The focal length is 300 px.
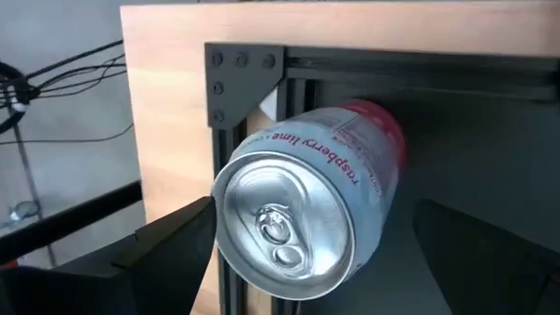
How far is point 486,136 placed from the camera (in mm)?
176

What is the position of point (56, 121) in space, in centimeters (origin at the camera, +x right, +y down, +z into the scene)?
(-122.9, -19.9, 167.5)

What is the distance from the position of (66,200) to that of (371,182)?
2.23 metres

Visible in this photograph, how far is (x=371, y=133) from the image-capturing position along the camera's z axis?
128 millimetres

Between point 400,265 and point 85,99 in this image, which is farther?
point 85,99

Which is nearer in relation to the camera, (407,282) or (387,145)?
(387,145)

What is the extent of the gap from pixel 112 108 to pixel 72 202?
2.585 ft

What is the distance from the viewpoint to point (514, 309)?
6.3 cm

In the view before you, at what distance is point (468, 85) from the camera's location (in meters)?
0.16

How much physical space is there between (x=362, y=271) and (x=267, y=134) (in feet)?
0.59

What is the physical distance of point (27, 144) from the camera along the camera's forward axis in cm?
187.1

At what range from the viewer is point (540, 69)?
14.1 centimetres

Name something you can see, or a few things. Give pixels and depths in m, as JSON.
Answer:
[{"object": "dark metal frame rail", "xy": [240, 60], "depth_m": 0.201}]

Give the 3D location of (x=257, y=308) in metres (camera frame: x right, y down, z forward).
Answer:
(-0.022, 0.148, 0.291)

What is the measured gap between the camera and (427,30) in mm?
170

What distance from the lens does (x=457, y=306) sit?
8.1 cm

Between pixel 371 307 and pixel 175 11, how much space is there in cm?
28.7

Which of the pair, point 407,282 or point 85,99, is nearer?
point 407,282
